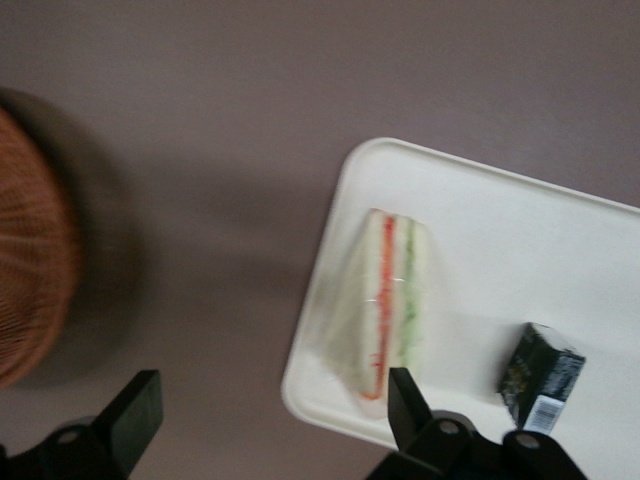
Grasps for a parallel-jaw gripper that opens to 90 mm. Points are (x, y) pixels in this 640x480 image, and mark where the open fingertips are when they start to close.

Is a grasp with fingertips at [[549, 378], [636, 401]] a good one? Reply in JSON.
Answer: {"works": false, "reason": "finger_hits_object"}

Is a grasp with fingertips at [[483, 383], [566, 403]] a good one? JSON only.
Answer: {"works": true}

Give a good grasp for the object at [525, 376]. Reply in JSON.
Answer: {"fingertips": [[506, 414], [564, 330]]}

